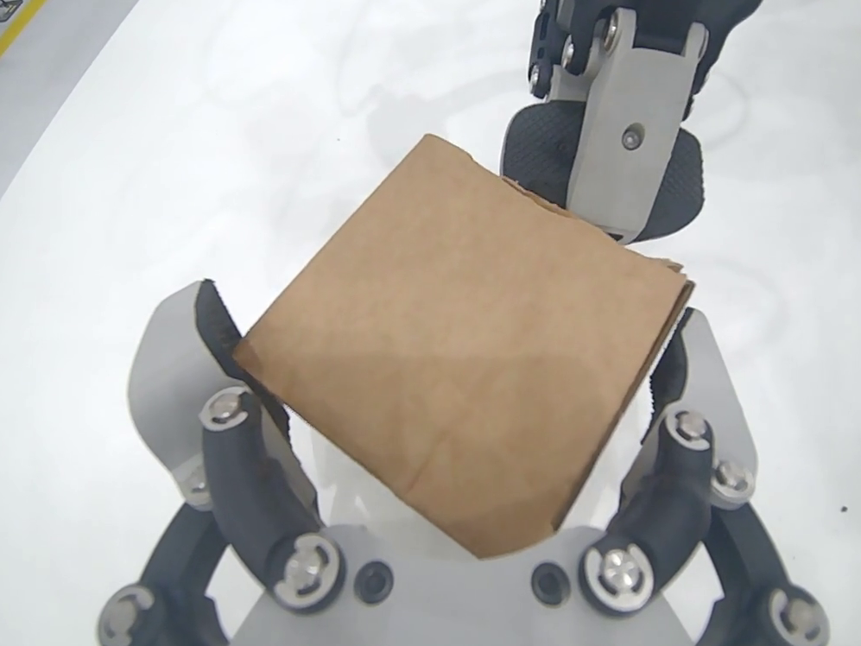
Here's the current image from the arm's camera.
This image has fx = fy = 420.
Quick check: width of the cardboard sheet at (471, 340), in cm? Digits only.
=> 8.0
